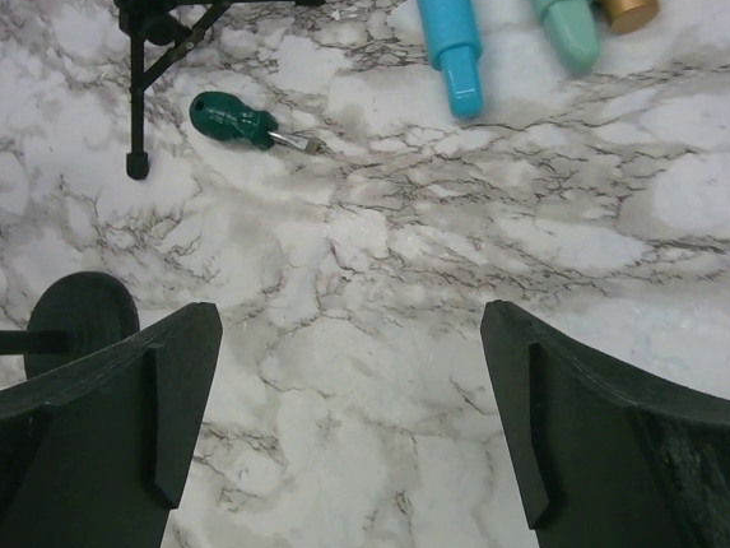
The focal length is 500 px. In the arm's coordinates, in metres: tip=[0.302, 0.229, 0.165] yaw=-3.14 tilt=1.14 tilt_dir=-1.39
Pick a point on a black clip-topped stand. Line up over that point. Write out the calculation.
Black clip-topped stand: pixel (144, 3)
Going straight down, the gripper lands at: (458, 339)
Gap right in the picture ≈ -0.182 m
Gap up in the picture ≈ 0.223 m
Picture right, in the arm's axes = (cos(yaw), sin(yaw)) = (cos(-3.14), sin(-3.14)) = (-1.000, -0.002)
Picture up, in the arm's axes = (-sin(yaw), cos(yaw)) = (0.002, -1.000)
Move = gap right × picture right + gap up × picture up = -0.182 × (-1.000, -0.002) + 0.223 × (0.002, -1.000) = (0.182, -0.223) m
New position = tip + move = (0.302, 0.229) + (0.182, -0.223) = (0.484, 0.006) m
Distance to move = √(0.182² + (-0.223)²) = 0.288 m
Already lined up (within 0.02 m)? 0.288 ≥ 0.02, so no
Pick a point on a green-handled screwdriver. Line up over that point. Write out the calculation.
Green-handled screwdriver: pixel (221, 117)
Going straight down, the gripper lands at: (458, 339)
Gap right in the picture ≈ -0.145 m
Gap up in the picture ≈ 0.150 m
Picture right, in the arm's axes = (cos(yaw), sin(yaw)) = (cos(-3.14), sin(-3.14)) = (-1.000, -0.002)
Picture up, in the arm's axes = (-sin(yaw), cos(yaw)) = (0.002, -1.000)
Move = gap right × picture right + gap up × picture up = -0.145 × (-1.000, -0.002) + 0.150 × (0.002, -1.000) = (0.145, -0.150) m
New position = tip + move = (0.302, 0.229) + (0.145, -0.150) = (0.447, 0.079) m
Distance to move = √(0.145² + (-0.150)²) = 0.209 m
Already lined up (within 0.02 m)? 0.209 ≥ 0.02, so no
